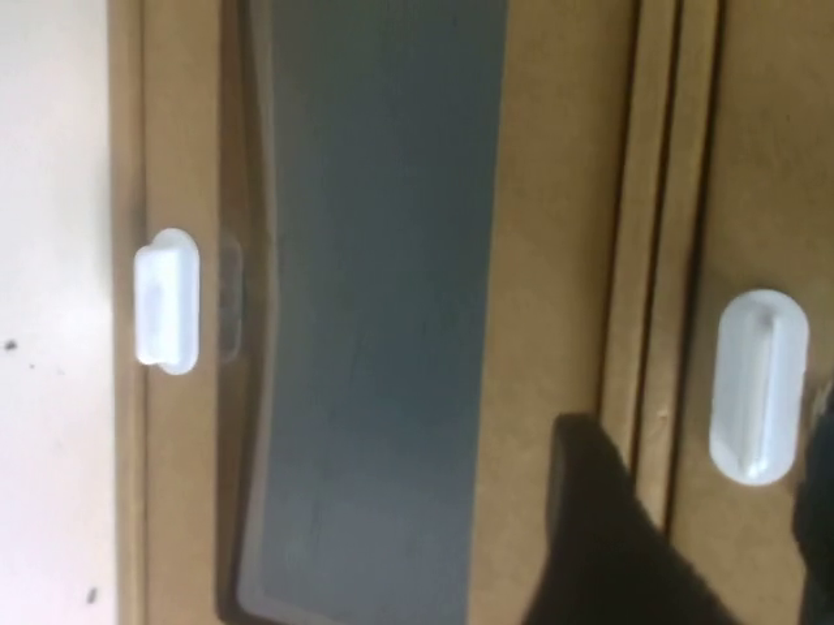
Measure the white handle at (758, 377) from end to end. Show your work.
Physical size ≈ 3.9 cm
Endpoints: (748, 485), (768, 289)
Size in pixels = sqrt((768 - 748)^2 + (485 - 289)^2) = 197 px
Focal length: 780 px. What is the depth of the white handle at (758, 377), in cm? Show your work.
Distance from the camera = focal length * physical size / size in pixels = 780 * 3.9 / 197 = 15.4 cm
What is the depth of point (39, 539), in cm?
21.9
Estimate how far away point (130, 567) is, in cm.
24.1
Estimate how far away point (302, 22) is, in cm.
19.4
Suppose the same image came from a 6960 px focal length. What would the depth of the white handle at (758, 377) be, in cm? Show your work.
Distance from the camera = focal length * physical size / size in pixels = 6960 * 3.9 / 197 = 137.8 cm
